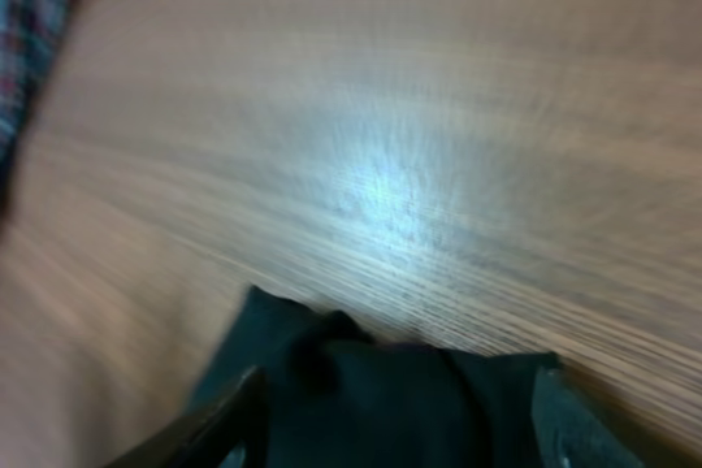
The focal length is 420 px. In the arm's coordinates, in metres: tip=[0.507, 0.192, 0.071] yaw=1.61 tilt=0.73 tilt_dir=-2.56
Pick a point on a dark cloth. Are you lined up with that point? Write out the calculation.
Dark cloth: pixel (403, 407)
Going straight down, the gripper lands at: (488, 359)
Offset right in the picture ≈ -0.027 m
Offset up in the picture ≈ -0.017 m
Picture right, in the arm's axes = (cos(yaw), sin(yaw)) = (cos(1.61), sin(1.61)) = (-0.039, 0.999)
Picture up, in the arm's axes = (-sin(yaw), cos(yaw)) = (-0.999, -0.039)
Move = offset right × picture right + offset up × picture up = -0.027 × (-0.039, 0.999) + (-0.017) × (-0.999, -0.039) = (0.018, -0.026) m
New position = tip + move = (0.507, 0.192) + (0.018, -0.026) = (0.525, 0.166) m
Length of the move = √(0.018² + (-0.026)²) = 0.032 m
Lined up (within 0.02 m)? 0.032 ≥ 0.02, so no
